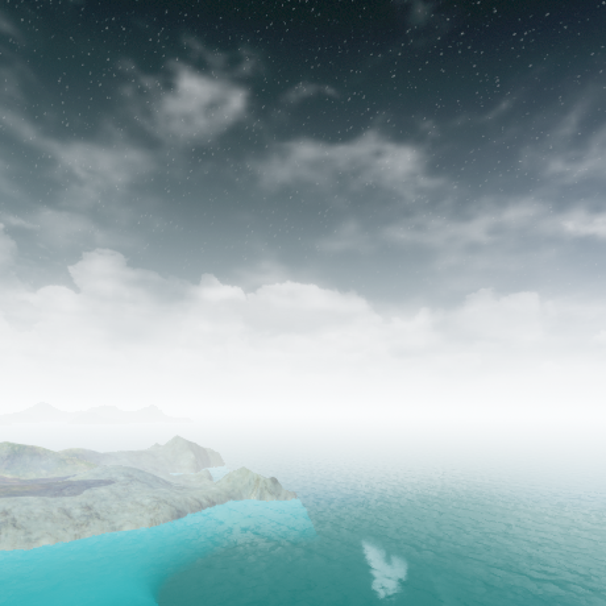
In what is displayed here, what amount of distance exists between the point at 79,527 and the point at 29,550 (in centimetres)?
504

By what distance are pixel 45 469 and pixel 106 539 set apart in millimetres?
29517

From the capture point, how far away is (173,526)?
146 ft

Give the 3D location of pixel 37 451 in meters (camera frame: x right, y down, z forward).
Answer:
(-42.62, 24.12, 63.68)

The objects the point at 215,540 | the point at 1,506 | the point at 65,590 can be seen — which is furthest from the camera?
the point at 215,540

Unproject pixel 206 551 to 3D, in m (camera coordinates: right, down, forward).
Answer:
(-11.39, 28.98, 47.06)

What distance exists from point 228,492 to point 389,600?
23.6 metres

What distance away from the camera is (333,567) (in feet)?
168

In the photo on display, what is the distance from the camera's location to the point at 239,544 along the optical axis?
5195 centimetres

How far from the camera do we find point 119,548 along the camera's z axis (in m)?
38.2

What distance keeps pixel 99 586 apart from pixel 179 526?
49.6 feet

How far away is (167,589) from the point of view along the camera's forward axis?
38.8m

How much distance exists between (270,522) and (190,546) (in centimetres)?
1287

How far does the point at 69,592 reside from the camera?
1177 inches

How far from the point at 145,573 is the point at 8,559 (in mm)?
11427

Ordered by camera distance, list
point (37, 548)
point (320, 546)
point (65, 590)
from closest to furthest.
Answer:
point (65, 590)
point (37, 548)
point (320, 546)

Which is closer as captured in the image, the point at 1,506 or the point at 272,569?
the point at 1,506

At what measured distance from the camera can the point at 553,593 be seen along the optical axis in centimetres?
5263

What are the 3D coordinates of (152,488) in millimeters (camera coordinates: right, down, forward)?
(-19366, 23855, 51500)

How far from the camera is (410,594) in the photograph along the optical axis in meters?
50.6

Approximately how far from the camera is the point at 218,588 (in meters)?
45.4

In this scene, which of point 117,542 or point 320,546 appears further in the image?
point 320,546
